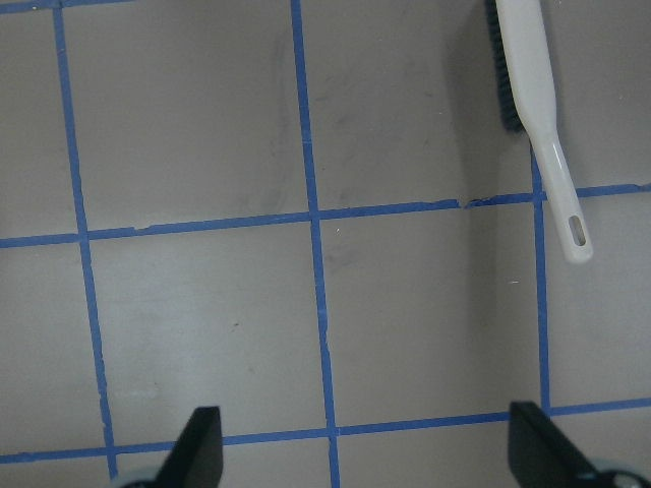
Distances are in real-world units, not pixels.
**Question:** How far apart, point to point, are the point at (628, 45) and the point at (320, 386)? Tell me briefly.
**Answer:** Roughly 0.489 m.

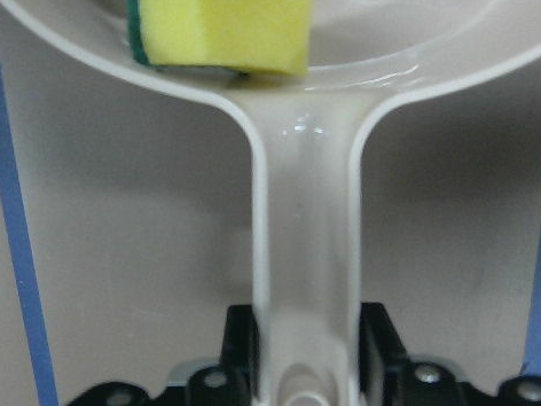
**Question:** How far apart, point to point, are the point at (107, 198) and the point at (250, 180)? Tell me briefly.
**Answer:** Roughly 0.064 m.

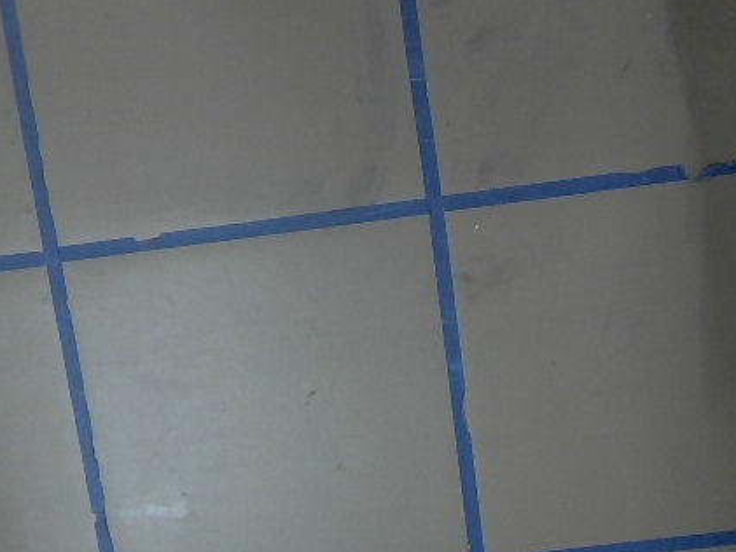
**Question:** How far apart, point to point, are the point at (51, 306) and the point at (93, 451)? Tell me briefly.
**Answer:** Roughly 0.099 m.

